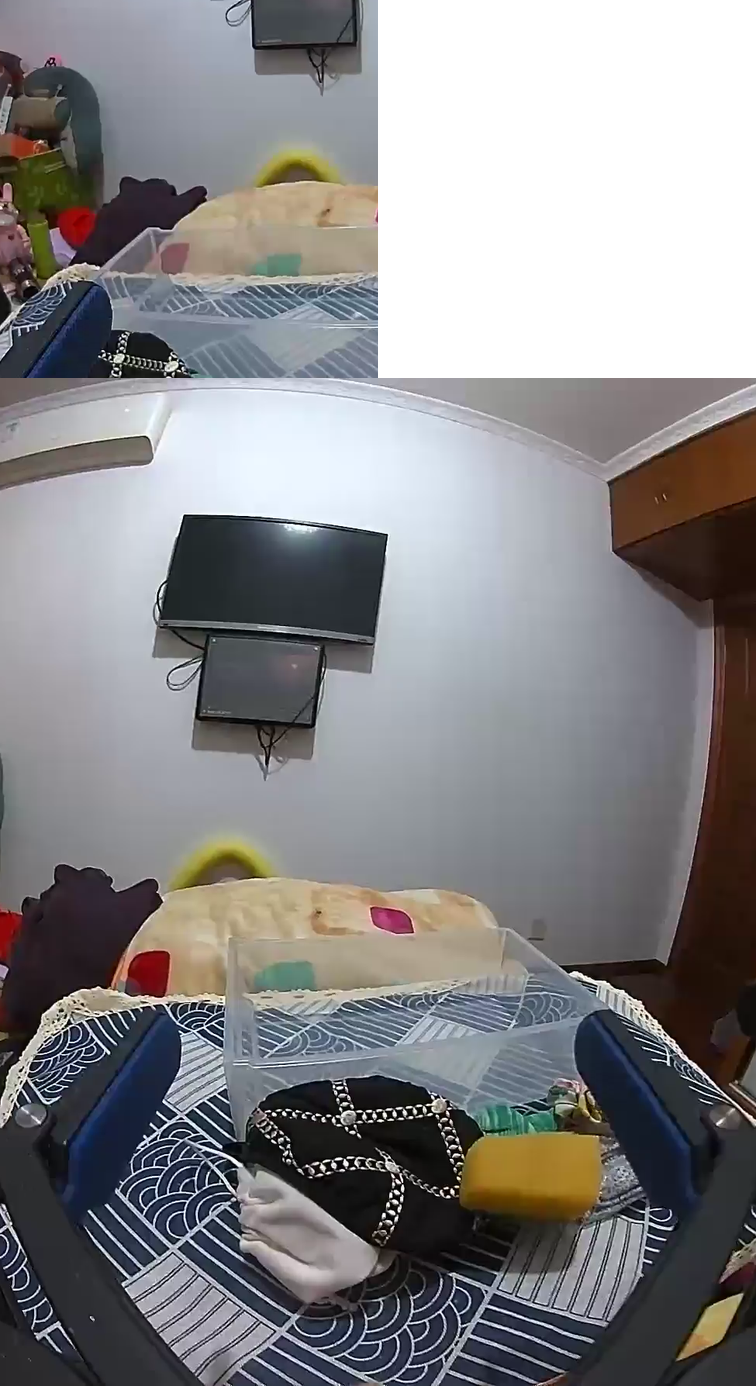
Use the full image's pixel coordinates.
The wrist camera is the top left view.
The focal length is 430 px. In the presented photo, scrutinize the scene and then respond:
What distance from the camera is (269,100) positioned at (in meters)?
1.650

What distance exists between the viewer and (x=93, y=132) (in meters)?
1.883

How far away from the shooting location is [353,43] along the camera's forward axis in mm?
1400

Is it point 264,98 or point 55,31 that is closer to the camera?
point 264,98

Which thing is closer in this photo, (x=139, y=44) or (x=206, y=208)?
(x=206, y=208)

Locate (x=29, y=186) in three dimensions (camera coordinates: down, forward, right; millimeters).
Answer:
(-3, 1655, -650)

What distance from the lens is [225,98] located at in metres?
1.720

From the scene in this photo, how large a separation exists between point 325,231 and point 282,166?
4.279 ft

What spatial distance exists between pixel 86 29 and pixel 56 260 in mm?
1176

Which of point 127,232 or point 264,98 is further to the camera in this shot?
point 264,98

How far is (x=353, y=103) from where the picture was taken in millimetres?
1519

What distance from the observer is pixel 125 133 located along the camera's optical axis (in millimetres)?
1952

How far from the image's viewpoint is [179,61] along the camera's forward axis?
175.7 centimetres

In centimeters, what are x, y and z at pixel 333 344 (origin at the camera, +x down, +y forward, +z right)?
(10.0, 25.0, 8.8)

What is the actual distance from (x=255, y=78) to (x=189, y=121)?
338mm

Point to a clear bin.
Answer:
(259,319)

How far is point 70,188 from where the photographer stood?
1869mm

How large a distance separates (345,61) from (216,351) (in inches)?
57.12
